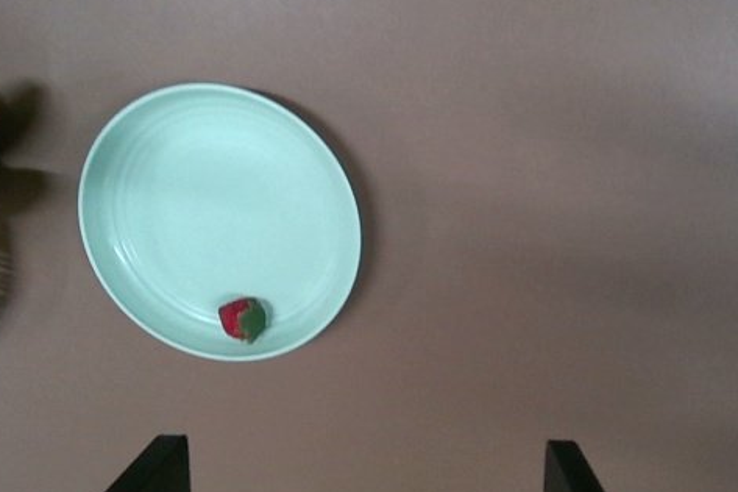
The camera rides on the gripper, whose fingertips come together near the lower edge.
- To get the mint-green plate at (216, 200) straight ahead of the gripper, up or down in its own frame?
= up
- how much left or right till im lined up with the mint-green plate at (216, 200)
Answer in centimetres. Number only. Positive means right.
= -12.5
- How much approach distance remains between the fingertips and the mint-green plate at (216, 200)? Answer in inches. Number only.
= 10.8
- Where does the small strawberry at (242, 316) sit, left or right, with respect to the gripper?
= left
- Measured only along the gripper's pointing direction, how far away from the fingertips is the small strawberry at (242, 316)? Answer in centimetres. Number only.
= 26.8
